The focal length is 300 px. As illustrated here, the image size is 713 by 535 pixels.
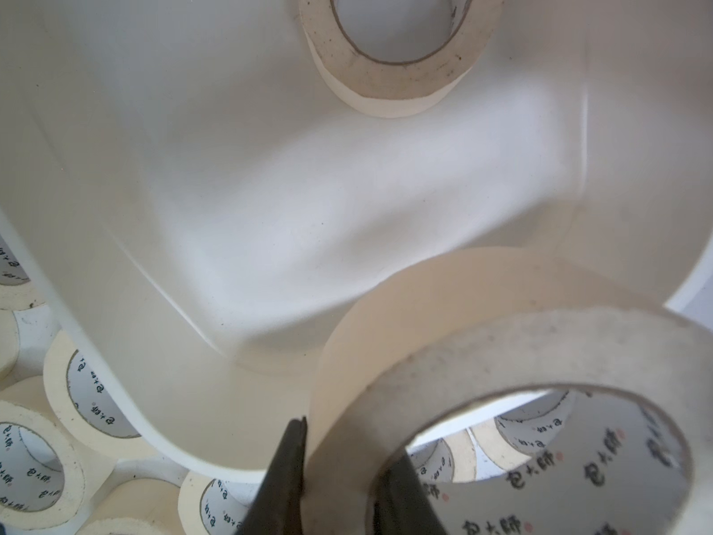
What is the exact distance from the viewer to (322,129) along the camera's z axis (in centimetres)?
21.1

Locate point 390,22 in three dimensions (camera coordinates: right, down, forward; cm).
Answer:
(2.2, -15.2, 19.8)

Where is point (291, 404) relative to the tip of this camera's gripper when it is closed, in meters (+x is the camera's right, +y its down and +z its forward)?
(-0.041, 0.039, 0.112)

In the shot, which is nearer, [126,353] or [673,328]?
[673,328]

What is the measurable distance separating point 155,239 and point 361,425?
22.2 cm

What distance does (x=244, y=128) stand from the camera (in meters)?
0.21

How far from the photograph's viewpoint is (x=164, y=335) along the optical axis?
0.19 m

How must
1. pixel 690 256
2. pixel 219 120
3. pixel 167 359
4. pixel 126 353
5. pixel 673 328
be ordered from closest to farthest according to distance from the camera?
pixel 673 328 < pixel 690 256 < pixel 126 353 < pixel 167 359 < pixel 219 120

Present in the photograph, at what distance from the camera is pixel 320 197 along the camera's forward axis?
0.22 metres

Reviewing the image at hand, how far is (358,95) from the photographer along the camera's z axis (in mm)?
176

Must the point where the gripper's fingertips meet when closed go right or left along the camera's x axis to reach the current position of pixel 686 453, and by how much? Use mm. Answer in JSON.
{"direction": "right", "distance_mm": 83}

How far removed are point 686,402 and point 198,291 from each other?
254mm

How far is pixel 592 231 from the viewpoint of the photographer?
196mm

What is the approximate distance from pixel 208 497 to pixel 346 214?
9.59 inches

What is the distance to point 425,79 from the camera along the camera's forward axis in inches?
6.85

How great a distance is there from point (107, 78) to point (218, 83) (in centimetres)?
8.1

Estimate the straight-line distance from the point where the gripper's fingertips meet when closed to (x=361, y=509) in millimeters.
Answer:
28

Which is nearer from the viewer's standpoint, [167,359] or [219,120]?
[167,359]

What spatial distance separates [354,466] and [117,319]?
174mm

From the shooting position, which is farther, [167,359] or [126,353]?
[167,359]

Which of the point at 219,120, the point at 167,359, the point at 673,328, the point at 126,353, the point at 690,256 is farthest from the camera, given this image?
the point at 219,120

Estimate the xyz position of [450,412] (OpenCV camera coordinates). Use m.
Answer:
(0.019, 0.027, 0.061)

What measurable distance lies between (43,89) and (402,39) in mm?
230

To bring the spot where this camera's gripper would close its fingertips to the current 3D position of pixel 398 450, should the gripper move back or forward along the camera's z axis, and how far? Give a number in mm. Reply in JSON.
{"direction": "back", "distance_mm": 32}

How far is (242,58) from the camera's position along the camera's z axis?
0.661 feet

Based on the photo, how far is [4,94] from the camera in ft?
0.50

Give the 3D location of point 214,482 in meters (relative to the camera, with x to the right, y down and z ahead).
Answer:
(-0.117, 0.165, 0.239)
